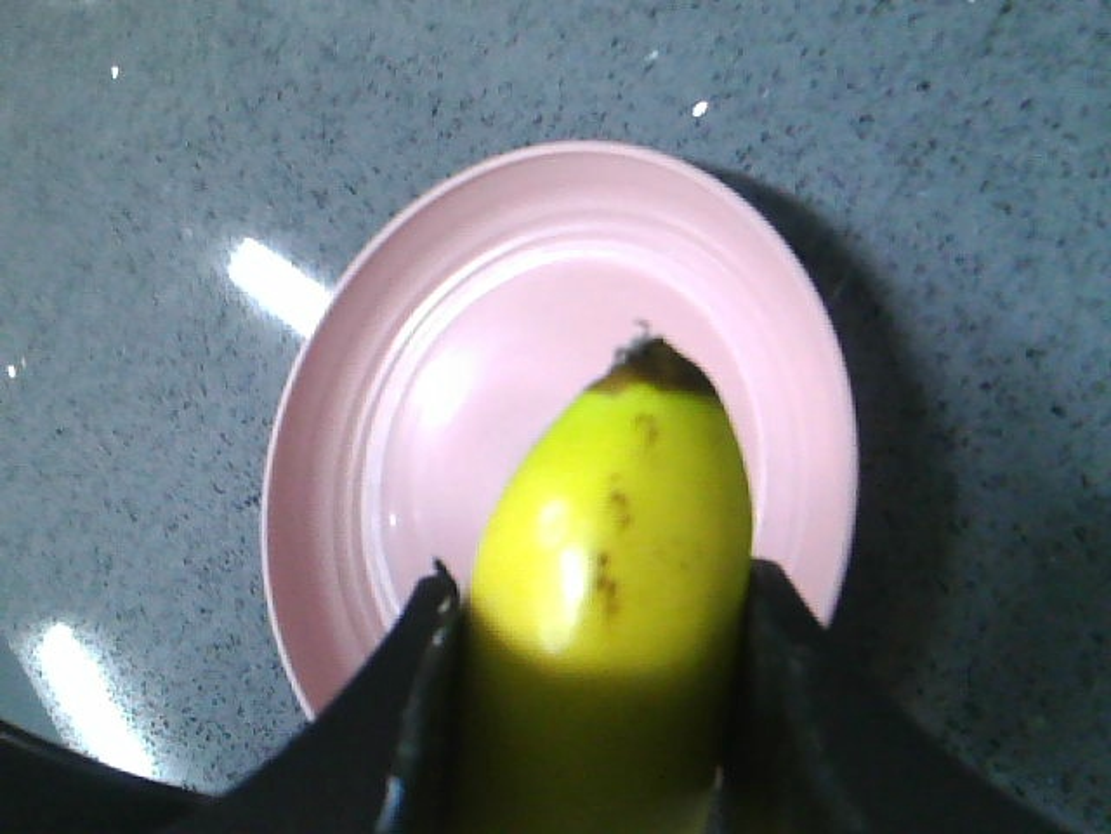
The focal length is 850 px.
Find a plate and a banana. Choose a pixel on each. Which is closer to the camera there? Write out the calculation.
Plate: pixel (499, 294), depth ~ 27.9 cm
Banana: pixel (611, 577), depth ~ 8.4 cm
Comparison: 8.4 < 27.9
Closer to the camera: banana
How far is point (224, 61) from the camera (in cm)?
41.3
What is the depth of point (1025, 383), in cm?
19.6
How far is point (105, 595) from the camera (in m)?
0.374
